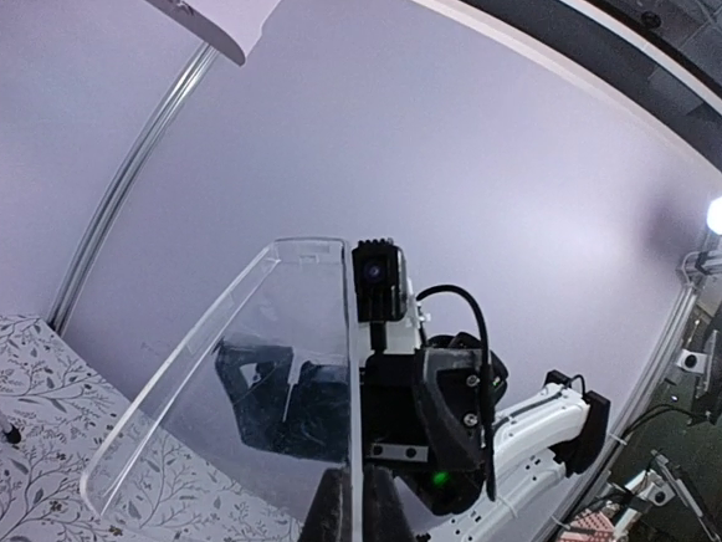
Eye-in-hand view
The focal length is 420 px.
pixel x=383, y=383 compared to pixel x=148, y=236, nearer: pixel x=383, y=383
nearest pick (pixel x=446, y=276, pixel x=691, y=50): pixel x=446, y=276
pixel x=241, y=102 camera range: 28.8 in
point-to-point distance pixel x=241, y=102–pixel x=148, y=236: 12.1 in
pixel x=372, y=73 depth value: 28.2 in
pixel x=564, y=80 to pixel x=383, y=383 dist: 28.5 in
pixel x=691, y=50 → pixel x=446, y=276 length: 76.1 in
